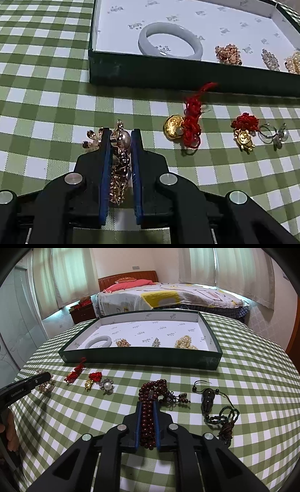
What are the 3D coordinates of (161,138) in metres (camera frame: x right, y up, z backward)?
(0.009, -0.013, -0.167)

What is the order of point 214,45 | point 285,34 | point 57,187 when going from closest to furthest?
point 57,187 < point 214,45 < point 285,34

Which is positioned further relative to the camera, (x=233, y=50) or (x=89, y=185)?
(x=233, y=50)

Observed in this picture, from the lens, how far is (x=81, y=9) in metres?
0.24

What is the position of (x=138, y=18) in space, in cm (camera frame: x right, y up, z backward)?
(-1.3, 12.5, -25.3)

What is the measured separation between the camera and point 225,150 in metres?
0.17

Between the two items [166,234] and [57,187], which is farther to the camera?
[166,234]

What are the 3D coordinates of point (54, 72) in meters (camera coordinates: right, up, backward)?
(-0.083, 0.042, -0.178)

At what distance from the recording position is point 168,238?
127mm

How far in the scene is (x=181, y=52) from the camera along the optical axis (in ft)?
0.75

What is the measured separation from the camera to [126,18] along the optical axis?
0.813 feet

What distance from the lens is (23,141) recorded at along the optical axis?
0.453ft

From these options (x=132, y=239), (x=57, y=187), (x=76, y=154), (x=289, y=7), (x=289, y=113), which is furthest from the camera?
(x=289, y=7)

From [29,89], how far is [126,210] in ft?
0.40

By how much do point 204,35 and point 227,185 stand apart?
0.19 m

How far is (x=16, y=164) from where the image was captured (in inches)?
5.03

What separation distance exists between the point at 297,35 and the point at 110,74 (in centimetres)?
33.8

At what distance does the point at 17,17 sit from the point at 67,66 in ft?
0.37

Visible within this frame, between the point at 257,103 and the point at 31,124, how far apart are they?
20.9 cm

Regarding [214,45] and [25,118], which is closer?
[25,118]

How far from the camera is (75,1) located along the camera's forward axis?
0.25 meters

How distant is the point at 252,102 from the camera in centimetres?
21.3

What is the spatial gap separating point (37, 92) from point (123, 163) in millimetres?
96
